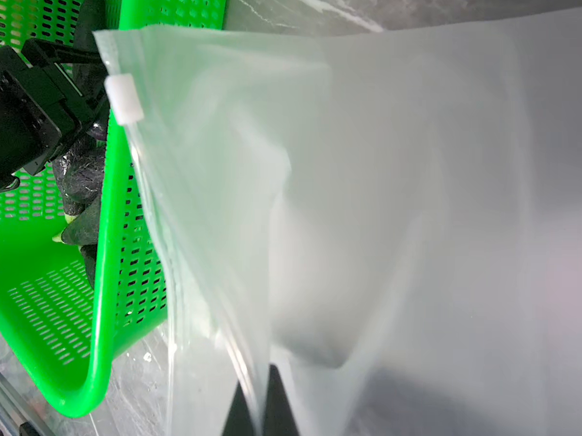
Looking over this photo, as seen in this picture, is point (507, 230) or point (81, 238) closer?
point (507, 230)

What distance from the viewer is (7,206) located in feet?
1.03

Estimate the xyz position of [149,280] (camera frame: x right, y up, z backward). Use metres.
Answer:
(-0.094, -0.039, -0.208)

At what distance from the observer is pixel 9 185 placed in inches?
7.84

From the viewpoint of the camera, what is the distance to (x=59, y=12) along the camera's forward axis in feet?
0.98

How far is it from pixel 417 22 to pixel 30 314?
14.42 inches

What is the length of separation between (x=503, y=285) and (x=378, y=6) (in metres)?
0.15

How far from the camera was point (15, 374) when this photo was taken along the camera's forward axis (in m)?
0.53

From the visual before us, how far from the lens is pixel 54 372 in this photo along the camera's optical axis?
0.759 feet

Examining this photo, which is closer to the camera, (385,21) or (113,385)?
(385,21)

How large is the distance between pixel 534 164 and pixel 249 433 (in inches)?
6.07

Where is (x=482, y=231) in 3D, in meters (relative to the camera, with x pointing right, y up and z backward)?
(0.087, -0.005, -0.164)

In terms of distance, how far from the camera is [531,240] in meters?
0.16

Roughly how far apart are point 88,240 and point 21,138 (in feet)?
0.41

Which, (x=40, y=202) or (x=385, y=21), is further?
(x=40, y=202)

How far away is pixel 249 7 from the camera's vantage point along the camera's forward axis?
0.733ft

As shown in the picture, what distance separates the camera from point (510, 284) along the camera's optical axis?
0.16 m

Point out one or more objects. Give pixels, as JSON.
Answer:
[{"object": "white slider", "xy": [124, 98]}]
